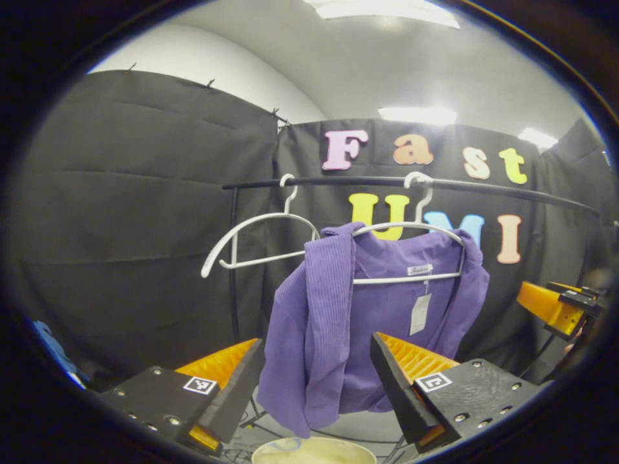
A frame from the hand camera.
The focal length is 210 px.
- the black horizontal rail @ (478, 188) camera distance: 24.5 centimetres
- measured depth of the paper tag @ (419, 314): 33.0 centimetres
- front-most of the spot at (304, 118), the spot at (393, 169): The spot at (393, 169)
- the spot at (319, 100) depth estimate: 266.5 centimetres
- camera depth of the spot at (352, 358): 31.4 centimetres
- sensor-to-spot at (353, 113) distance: 298.4 centimetres
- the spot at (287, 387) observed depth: 24.0 centimetres
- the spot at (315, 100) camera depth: 268.3 centimetres
